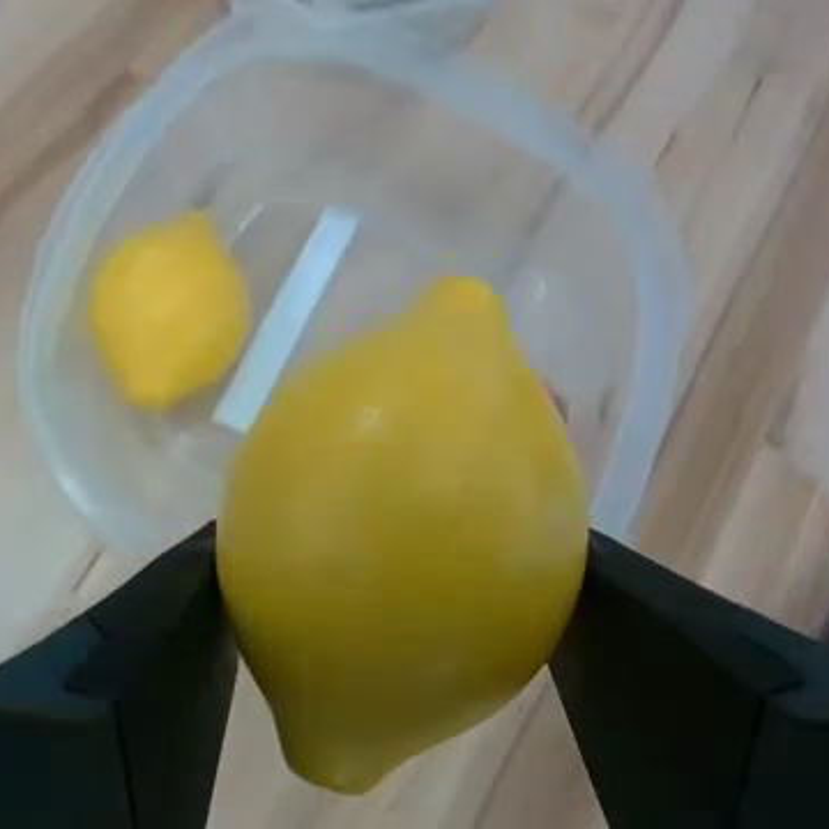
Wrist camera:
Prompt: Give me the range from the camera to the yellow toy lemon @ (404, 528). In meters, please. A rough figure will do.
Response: 0.07

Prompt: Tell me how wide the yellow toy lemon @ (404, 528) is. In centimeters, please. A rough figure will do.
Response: 4

